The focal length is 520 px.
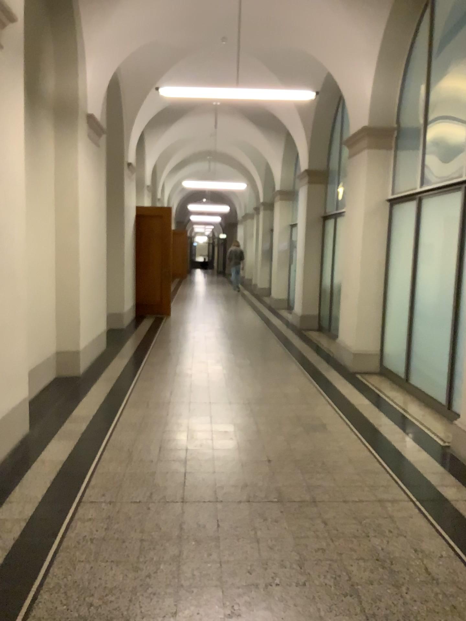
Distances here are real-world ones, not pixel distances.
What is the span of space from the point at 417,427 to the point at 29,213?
4.02 meters

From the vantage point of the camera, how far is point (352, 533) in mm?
2822

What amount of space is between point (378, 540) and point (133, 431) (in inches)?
85.2

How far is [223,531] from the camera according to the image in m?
2.81

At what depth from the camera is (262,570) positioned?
2494mm

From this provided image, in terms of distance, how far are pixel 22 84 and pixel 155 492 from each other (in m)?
2.96

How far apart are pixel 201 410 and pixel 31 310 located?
1.74m

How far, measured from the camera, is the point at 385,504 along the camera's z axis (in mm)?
3152

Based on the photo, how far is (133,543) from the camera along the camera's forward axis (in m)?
2.67

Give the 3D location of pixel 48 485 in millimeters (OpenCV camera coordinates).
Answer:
(-1161, 1105, 3271)

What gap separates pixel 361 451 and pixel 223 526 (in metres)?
1.52

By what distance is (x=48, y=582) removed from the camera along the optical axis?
2.34 metres

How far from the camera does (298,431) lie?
4.35 meters

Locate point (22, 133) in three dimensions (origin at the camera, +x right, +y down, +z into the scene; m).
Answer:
(-1.52, -1.25, 3.73)

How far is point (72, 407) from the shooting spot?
15.5ft

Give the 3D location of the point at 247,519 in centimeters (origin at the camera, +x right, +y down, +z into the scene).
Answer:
(8, 118, 294)

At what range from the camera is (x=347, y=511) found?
10.0 ft
